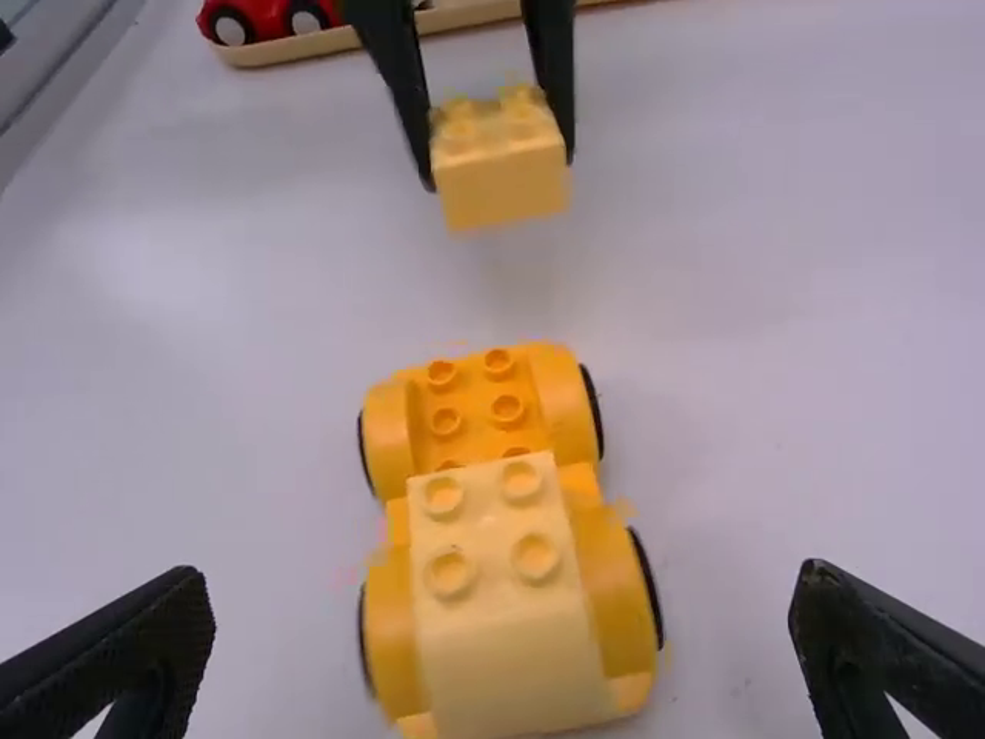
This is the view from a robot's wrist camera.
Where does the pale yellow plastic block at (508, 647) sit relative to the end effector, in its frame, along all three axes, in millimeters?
Right: 2 millimeters, down: 18 millimeters, forward: 6 millimeters
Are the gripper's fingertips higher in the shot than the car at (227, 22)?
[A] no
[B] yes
A
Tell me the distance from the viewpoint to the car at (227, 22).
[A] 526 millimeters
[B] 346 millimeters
B
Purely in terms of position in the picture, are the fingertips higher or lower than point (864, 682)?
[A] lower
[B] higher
B
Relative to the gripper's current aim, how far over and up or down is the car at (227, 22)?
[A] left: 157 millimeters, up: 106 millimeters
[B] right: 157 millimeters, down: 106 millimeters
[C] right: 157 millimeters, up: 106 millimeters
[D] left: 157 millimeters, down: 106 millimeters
A
